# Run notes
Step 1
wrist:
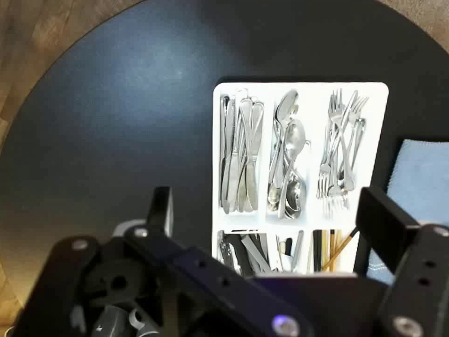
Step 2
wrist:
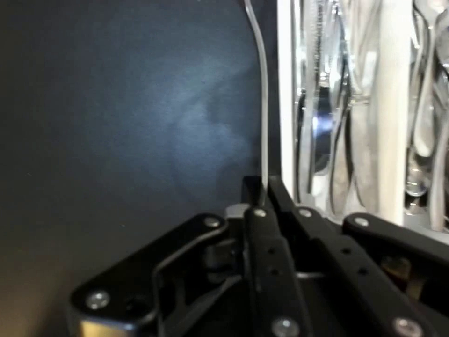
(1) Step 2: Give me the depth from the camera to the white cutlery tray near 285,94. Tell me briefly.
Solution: That's 0.294 meters.
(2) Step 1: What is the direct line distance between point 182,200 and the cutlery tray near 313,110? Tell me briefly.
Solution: Somewhere around 0.300 meters.
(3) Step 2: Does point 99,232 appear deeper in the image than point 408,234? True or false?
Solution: True.
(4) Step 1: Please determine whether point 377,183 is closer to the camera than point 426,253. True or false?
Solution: False.
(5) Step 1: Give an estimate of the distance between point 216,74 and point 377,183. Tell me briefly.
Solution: Roughly 0.382 meters in a straight line.
